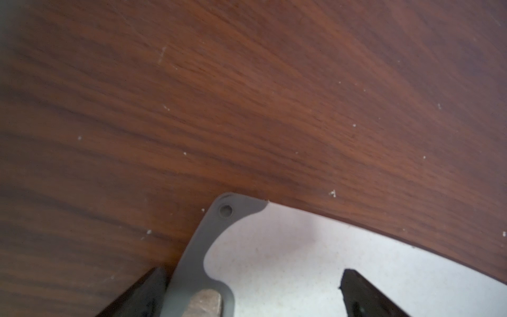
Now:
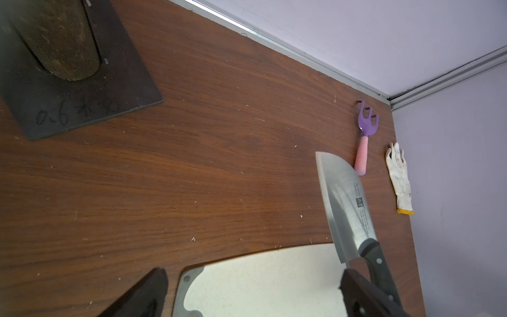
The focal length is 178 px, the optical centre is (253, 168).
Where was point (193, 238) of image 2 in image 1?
[336, 191]
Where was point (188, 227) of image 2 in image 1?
[333, 165]
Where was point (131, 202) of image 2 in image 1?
[256, 73]
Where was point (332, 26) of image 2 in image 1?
out of view
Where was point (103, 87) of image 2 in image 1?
out of view
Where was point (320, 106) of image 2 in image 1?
out of view
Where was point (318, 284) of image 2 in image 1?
out of view
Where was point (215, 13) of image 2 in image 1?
out of view
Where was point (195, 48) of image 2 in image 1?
out of view
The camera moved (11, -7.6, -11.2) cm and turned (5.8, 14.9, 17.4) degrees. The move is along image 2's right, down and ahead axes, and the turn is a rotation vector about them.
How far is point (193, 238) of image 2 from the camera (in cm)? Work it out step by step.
In image 1: (336, 191)
Lens distortion: small
Corrected for the turn = (336, 191) rotated by (-5.8, -14.9, -17.4) degrees = (291, 189)
Parallax in x = 291 - 193 = 98 px
Pixels from centre = 291 - 253 = 38 px
Depth = (focal length * move right - pixels from centre * move ahead) / parallax = (178 * 11 - 38 * (-11.2)) / 98 = (1958 - (-425.6)) / 98 = 2383.6 / 98 = 24.3 cm
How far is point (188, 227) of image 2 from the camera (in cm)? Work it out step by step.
In image 1: (333, 165)
Lens distortion: small
Corrected for the turn = (333, 165) rotated by (-5.8, -14.9, -17.4) degrees = (281, 167)
Parallax in x = 281 - 188 = 93 px
Pixels from centre = 281 - 253 = 28 px
Depth = (focal length * move right - pixels from centre * move ahead) / parallax = (178 * 11 - 28 * (-11.2)) / 93 = (1958 - (-313.6)) / 93 = 2271.6 / 93 = 24.4 cm
